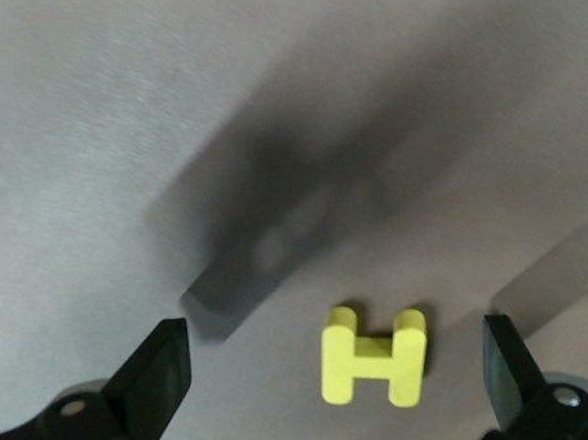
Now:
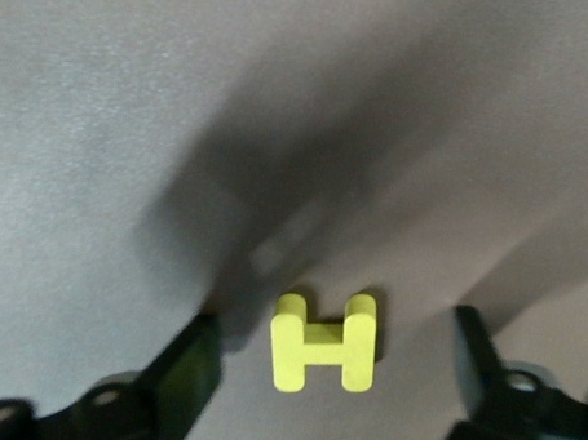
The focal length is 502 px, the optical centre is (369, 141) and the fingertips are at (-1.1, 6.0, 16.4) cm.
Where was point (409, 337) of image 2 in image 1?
[452, 350]
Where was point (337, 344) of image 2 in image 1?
[386, 358]
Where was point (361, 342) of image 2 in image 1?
[410, 357]
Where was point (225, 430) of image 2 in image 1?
out of view
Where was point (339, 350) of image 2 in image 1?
[387, 364]
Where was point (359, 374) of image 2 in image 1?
[407, 389]
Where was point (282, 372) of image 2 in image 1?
[331, 384]
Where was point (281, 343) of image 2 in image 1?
[331, 356]
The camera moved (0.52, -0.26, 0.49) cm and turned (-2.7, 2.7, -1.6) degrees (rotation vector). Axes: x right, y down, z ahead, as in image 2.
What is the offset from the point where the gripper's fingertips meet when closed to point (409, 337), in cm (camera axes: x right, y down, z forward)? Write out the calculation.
Same point in image 1: (452, 350)
Lens distortion: small
Without the rotation = (452, 350) rotated by (2.7, -2.7, 1.6) degrees = (421, 323)
Shift in y = 323 - 337 = -14 px
Pixels from centre = 323 - 141 = 182 px
Depth = (focal length × move down - pixels from centre × move ahead) / shift = (502 × (-0.26) - 182 × 0.49) / (-14) = (-130.52 - 89.18) / (-14) = -219.7 / (-14) = 15.7 cm
Right of the camera = (x - centre x) × depth / focal length = (409 - 369) × 15.7 / 502 = 1.3 cm
Down from the camera = (y - centre y) × depth / focal length = (337 - 141) × 15.7 / 502 = 6.1 cm
From the fingertips = (right, down, depth) - fingertips = (1.3, 6.1, 15.7) - (-1.1, 6.0, 16.4) = (2.4, 0.1, -0.7) cm
Between the fingers? maybe
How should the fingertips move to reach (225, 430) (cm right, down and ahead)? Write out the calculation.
Same point in image 1: out of view, so can't triangulate
Depth ≈ 16.8 cm
Right of the camera ≈ -4.9 cm
Down from the camera ≈ 9.8 cm
From the fingertips = (right, down, depth) - fingertips = (-4.9, 9.8, 16.8) - (-1.1, 6.0, 16.4) = (-3.8, 3.8, 0.4) cm
Between the fingers? no
